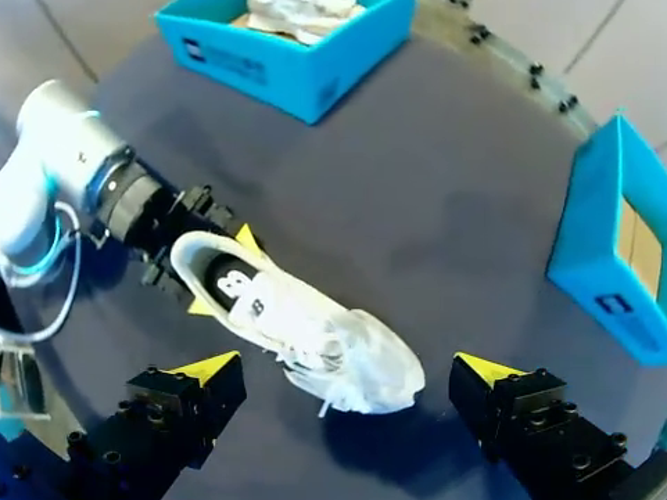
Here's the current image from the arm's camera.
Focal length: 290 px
Measured from the camera, the shoe seen at (x=302, y=328) is 24.6 centimeters away.
From the lens, the point at (x=384, y=129) is about 40.1 centimeters away.
Seen from the camera, the point at (x=237, y=247) lies at a depth of 27.7 centimeters.
The camera sees the point at (x=150, y=209) at a depth of 22.2 centimeters.
